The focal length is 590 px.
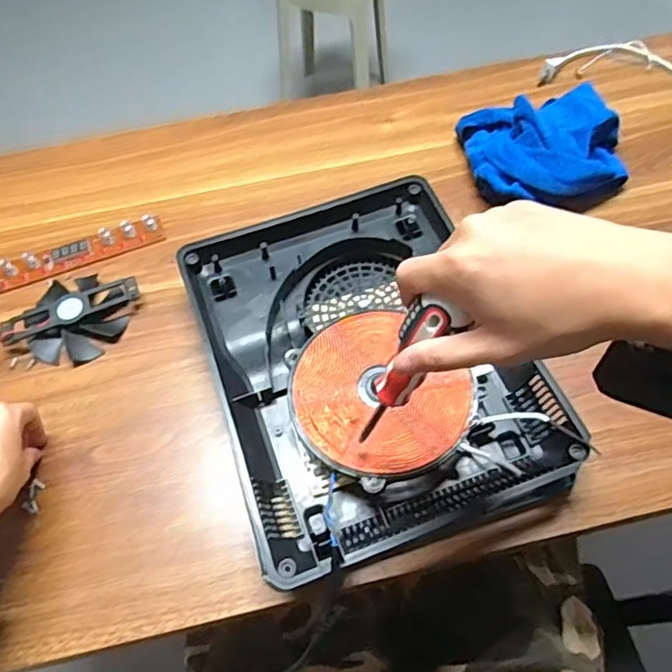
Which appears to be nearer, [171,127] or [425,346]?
[425,346]

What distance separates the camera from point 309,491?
1.642 feet

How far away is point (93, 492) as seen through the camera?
1.736 feet

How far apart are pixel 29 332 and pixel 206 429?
220 millimetres

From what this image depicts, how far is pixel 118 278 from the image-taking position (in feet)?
2.11

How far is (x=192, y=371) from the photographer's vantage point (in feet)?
1.91

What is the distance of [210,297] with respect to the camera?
59.1cm

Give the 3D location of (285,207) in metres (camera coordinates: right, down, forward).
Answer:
(-0.059, -0.151, 0.690)

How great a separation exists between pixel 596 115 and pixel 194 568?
2.019 feet

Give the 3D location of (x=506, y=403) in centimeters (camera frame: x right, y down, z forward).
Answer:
(15.4, 6.1, 53.2)

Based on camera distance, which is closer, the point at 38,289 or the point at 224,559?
the point at 224,559

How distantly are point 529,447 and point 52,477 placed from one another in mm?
427

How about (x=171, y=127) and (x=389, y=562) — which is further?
(x=171, y=127)

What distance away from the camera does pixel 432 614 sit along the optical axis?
67.3cm

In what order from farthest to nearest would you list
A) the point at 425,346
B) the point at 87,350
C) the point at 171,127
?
the point at 171,127 → the point at 87,350 → the point at 425,346

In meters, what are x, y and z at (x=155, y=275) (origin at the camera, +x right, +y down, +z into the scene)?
(-0.198, -0.067, 0.643)

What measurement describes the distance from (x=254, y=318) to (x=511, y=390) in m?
0.25

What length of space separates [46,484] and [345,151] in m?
0.50

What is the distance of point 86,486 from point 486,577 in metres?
0.45

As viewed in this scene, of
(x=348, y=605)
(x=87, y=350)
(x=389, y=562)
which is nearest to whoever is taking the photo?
(x=389, y=562)

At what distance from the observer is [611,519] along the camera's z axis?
0.50m

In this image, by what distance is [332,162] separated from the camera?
0.72 metres

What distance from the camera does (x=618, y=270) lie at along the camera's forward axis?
0.28 meters
